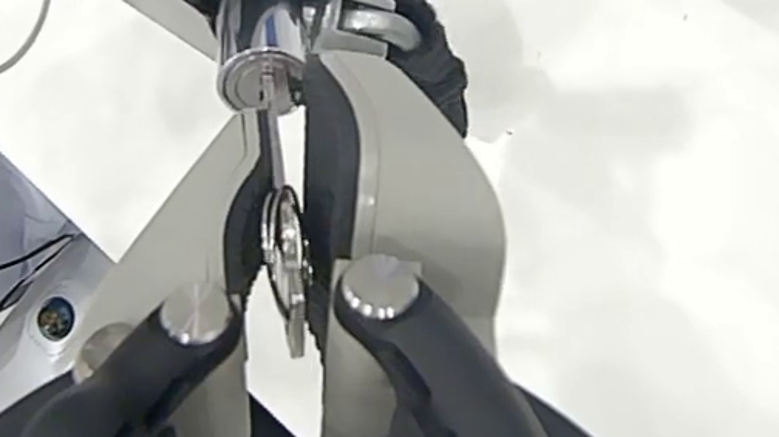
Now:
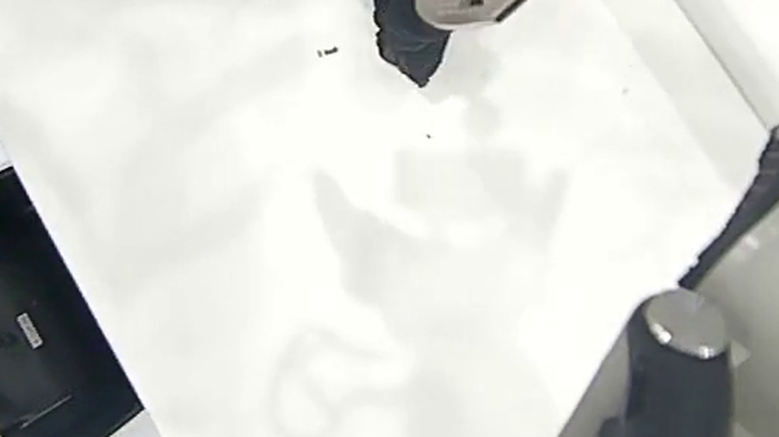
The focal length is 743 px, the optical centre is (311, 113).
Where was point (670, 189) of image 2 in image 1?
[769, 96]
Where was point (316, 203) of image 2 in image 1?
hidden
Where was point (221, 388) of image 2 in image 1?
out of view
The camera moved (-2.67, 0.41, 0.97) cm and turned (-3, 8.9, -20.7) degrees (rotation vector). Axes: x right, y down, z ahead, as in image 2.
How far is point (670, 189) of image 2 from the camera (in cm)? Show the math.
Same point in image 1: (769, 96)
Lens distortion: too large to triangulate
Depth by eye ≈ 41.0 cm
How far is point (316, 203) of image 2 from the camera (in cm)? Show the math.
Same point in image 1: hidden, so can't triangulate
Depth by eye ≈ 44.5 cm
